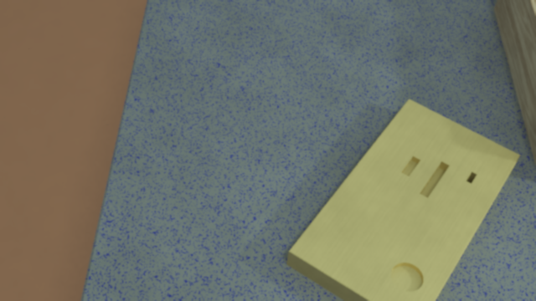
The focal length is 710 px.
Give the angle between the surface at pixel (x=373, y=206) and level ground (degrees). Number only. 0
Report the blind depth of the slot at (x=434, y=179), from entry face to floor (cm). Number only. 0.8
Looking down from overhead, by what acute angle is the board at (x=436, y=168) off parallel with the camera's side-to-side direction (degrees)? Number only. 56
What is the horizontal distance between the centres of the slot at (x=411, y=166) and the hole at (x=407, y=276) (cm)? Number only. 10.0
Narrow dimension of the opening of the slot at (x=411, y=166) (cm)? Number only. 0.7
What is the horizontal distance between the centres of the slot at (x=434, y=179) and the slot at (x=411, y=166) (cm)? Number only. 2.1
